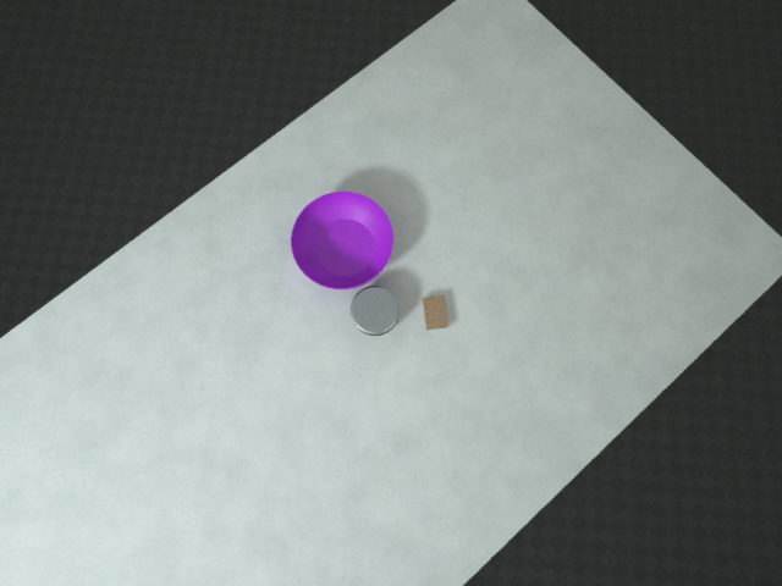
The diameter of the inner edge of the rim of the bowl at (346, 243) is 17 cm.
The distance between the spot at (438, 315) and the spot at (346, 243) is 21 cm.
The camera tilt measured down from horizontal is 79 degrees.
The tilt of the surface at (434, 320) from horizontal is 0 degrees.
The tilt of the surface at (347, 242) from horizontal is 0 degrees.
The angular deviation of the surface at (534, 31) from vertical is 90 degrees.
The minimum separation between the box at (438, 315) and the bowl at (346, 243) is 9 cm.
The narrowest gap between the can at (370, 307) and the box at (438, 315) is 4 cm.
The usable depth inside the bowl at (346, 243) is 5 cm.
